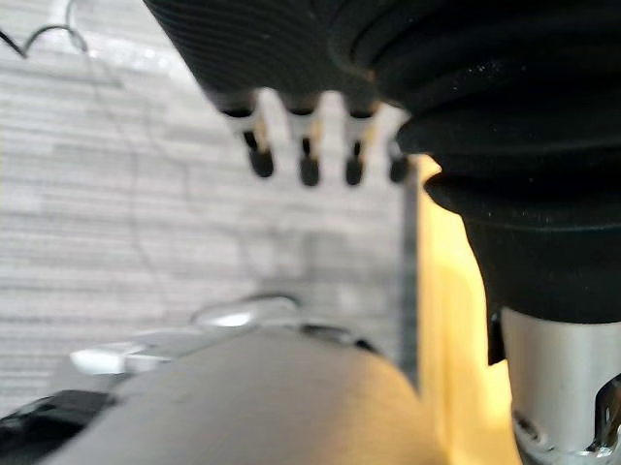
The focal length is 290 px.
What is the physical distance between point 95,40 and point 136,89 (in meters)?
0.125

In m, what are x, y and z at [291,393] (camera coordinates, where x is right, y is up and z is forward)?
(-0.009, -0.049, 0.094)

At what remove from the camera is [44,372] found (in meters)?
0.456

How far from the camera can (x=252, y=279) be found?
55.9 centimetres

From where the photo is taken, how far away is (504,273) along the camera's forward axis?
68 millimetres

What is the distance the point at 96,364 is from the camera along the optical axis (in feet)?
0.422

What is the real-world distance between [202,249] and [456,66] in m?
0.550

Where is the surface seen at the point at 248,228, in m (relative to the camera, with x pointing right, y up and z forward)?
(-0.138, 0.026, 0.574)

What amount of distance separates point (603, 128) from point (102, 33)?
2.637 ft

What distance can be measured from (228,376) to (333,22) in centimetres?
10.5

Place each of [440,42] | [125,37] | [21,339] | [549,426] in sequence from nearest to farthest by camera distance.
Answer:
[440,42]
[549,426]
[21,339]
[125,37]

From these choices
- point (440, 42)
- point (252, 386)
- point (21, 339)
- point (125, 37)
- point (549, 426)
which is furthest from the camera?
point (125, 37)

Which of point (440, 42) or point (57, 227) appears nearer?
point (440, 42)

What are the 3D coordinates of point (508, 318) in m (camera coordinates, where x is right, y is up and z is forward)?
(0.048, -0.019, 0.074)

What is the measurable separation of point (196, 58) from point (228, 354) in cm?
9.9

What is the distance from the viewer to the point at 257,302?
0.556m

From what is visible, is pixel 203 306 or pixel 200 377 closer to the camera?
pixel 200 377

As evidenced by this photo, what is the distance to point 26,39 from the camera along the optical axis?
0.525 metres

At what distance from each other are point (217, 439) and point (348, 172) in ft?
0.491

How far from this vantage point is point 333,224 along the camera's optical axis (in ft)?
2.014

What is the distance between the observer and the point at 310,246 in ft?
1.955

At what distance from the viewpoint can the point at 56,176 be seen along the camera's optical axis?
0.499 m

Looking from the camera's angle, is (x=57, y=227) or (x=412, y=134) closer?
(x=412, y=134)
